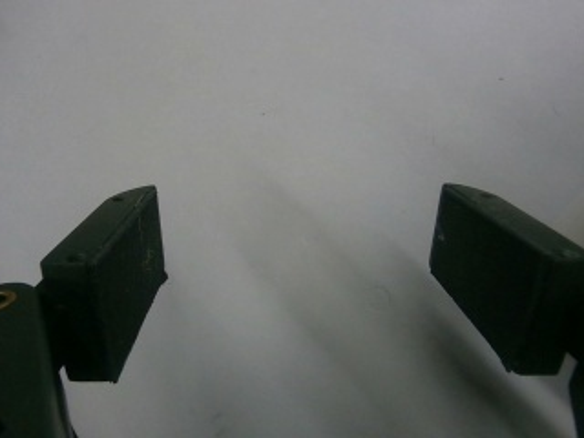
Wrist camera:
Q: Find which of the point at (81, 234) and the point at (61, 187) lies farther from the camera.
A: That would be the point at (61, 187).
Q: distance camera the point at (214, 216)
A: Roughly 14 cm from the viewpoint.
Q: How far is the point at (320, 134) from the point at (402, 407)?
A: My estimate is 9 cm.
